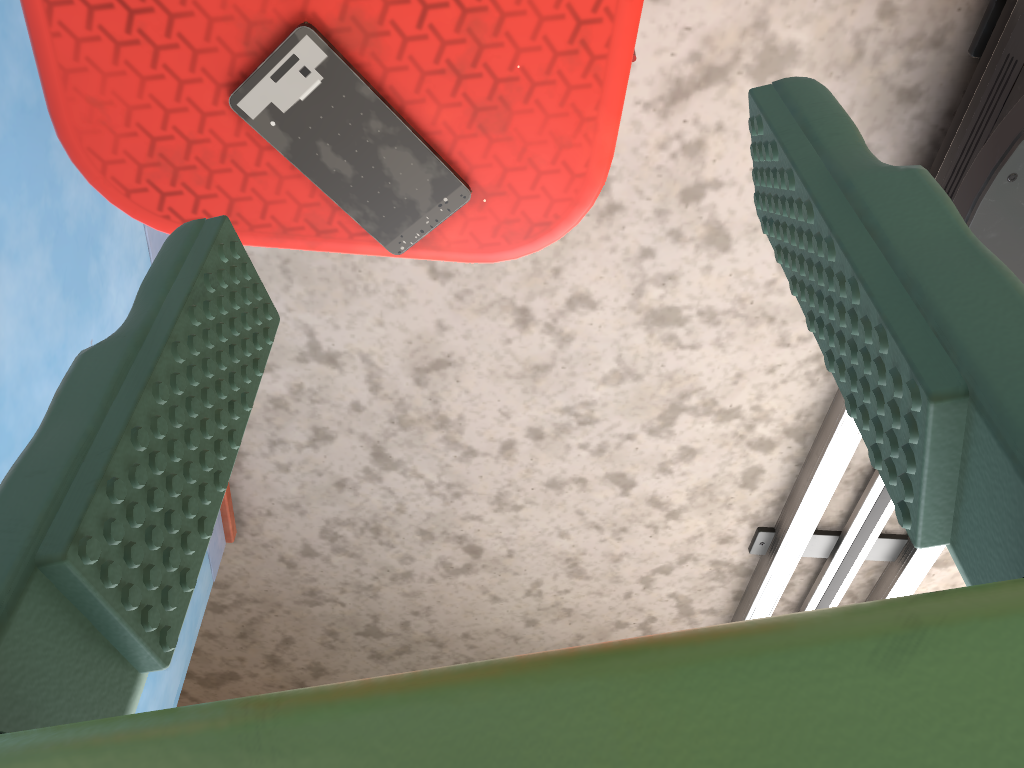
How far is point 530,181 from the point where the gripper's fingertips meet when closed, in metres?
0.367

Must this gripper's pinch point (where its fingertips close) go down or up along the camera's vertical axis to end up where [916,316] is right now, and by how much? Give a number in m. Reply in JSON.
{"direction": "down", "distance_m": 0.024}

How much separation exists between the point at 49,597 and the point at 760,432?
1.251 meters

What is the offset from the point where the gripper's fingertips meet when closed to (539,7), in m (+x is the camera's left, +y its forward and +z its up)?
(-0.017, 0.294, 0.161)

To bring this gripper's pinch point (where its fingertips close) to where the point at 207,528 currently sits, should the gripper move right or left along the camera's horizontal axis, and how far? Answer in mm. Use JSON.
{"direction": "left", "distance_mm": 37}

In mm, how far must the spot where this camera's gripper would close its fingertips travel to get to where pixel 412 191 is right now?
366

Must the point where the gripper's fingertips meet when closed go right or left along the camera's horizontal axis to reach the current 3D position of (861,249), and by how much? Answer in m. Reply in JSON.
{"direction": "right", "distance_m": 0.040}

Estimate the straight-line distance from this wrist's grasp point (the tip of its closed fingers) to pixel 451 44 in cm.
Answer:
33.9

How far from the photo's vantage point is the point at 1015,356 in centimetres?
7.4

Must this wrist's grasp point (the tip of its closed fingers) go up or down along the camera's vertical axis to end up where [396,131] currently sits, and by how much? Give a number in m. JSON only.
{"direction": "up", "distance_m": 0.108}

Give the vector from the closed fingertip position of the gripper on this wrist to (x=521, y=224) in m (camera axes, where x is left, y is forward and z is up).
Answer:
(-0.009, 0.375, 0.066)

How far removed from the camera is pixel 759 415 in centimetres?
124.5

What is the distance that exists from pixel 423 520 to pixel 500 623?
1.026 ft

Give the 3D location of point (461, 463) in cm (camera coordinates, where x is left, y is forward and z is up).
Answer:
(7.6, 129.7, -12.0)

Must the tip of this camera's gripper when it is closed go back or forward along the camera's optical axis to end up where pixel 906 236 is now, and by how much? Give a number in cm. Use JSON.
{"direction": "back", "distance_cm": 5.3}

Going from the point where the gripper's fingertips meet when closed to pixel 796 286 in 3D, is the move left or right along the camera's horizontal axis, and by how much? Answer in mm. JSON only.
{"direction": "right", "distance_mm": 42}

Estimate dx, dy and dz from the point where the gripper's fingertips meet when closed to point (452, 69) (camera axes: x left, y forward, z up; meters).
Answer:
(0.028, 0.313, 0.137)

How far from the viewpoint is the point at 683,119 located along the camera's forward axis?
0.952m

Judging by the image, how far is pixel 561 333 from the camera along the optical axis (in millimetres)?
1142

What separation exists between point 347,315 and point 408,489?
33.7cm
